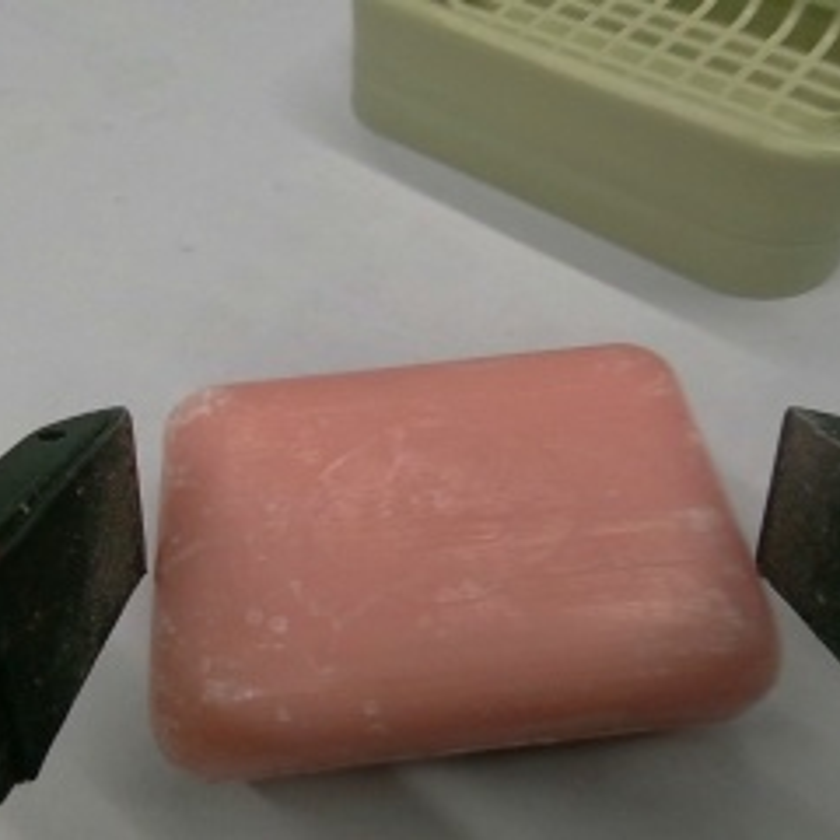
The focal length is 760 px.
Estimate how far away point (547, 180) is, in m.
0.163
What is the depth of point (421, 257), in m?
0.163
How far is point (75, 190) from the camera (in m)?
0.180
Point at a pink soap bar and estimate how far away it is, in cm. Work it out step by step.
Position in the image: (456, 579)
Edge pixels: (156, 591), (734, 527)
Size in the image = sqrt((734 - 156)^2 + (591 - 527)^2) = 582 px
True size ≈ 6.6 cm
Distance = focal length * true size / size in the image = 760 * 6.6 / 582 = 8.6 cm
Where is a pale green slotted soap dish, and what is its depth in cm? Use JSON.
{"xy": [705, 124], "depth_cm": 13.4}
